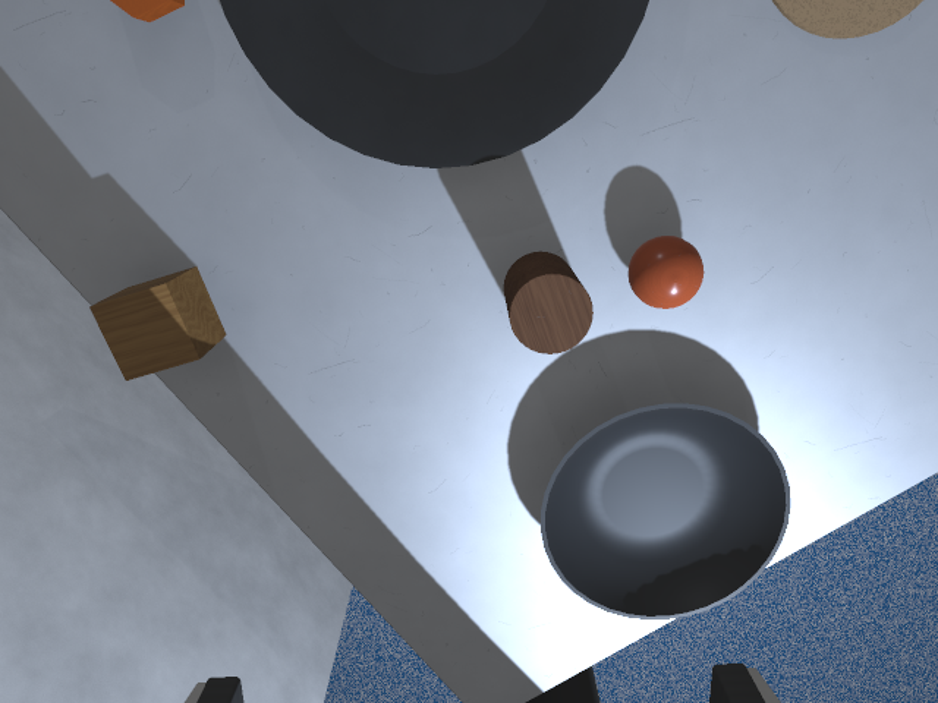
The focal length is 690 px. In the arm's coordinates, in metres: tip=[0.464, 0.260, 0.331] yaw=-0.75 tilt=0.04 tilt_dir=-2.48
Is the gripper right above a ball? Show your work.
Ball: at (666, 271)
Spot straight below the gripper: (470, 295)
Error right in the picture ≈ 0.109 m
Error up in the picture ≈ 0.022 m
Picture right, in the arm's axes = (cos(yaw), sin(yaw)) = (cos(-0.75), sin(-0.75)) = (0.732, -0.682)
Picture up, in the arm's axes = (-sin(yaw), cos(yaw)) = (0.682, 0.732)
Move = error right * picture right + error up * picture up = 0.109 * (0.732, -0.682) + 0.022 * (0.682, 0.732) = (0.095, -0.058) m
New position = tip + move = (0.464, 0.260) + (0.095, -0.058) = (0.559, 0.202) m
Length of the move = sqrt(0.095^2 + (-0.058)^2) = 0.111 m
Lined up (within 0.02 m)? 0.111 >= 0.02, so no
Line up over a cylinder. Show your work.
Cylinder: at (547, 303)
Spot straight below the gripper: (470, 295)
Error right in the picture ≈ 0.041 m
Error up in the picture ≈ 0.011 m
Picture right, in the arm's axes = (cos(yaw), sin(yaw)) = (cos(-0.75), sin(-0.75)) = (0.732, -0.682)
Picture up, in the arm's axes = (-sin(yaw), cos(yaw)) = (0.682, 0.732)
Move = error right * picture right + error up * picture up = 0.041 * (0.732, -0.682) + 0.011 * (0.682, 0.732) = (0.038, -0.020) m
New position = tip + move = (0.464, 0.260) + (0.038, -0.020) = (0.502, 0.240) m
Length of the move = sqrt(0.038^2 + (-0.020)^2) = 0.043 m
Lined up before moving (within 0.02 m)? 0.043 >= 0.02, so no
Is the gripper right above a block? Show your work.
Block: at (160, 324)
Spot straight below the gripper: (470, 295)
Error right in the picture ≈ -0.175 m
Error up in the picture ≈ -0.002 m
Picture right, in the arm's axes = (cos(yaw), sin(yaw)) = (cos(-0.75), sin(-0.75)) = (0.732, -0.682)
Picture up, in the arm's axes = (-sin(yaw), cos(yaw)) = (0.682, 0.732)
Move = error right * picture right + error up * picture up = -0.175 * (0.732, -0.682) + (-0.002) * (0.682, 0.732) = (-0.129, 0.118) m
New position = tip + move = (0.464, 0.260) + (-0.129, 0.118) = (0.335, 0.378) m
Length of the move = sqrt((-0.129)^2 + 0.118^2) = 0.175 m
Lined up (within 0.02 m)? 0.175 >= 0.02, so no
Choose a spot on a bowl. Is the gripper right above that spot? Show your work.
Bowl: at (666, 511)
Spot straight below the gripper: (470, 295)
Error right in the picture ≈ 0.132 m
Error up in the picture ≈ -0.156 m
Picture right, in the arm's axes = (cos(yaw), sin(yaw)) = (cos(-0.75), sin(-0.75)) = (0.732, -0.682)
Picture up, in the arm's axes = (-sin(yaw), cos(yaw)) = (0.682, 0.732)
Move = error right * picture right + error up * picture up = 0.132 * (0.732, -0.682) + (-0.156) * (0.682, 0.732) = (-0.010, -0.204) m
New position = tip + move = (0.464, 0.260) + (-0.010, -0.204) = (0.454, 0.056) m
Length of the move = sqrt((-0.010)^2 + (-0.204)^2) = 0.204 m
Lined up (within 0.02 m)? 0.204 >= 0.02, so no
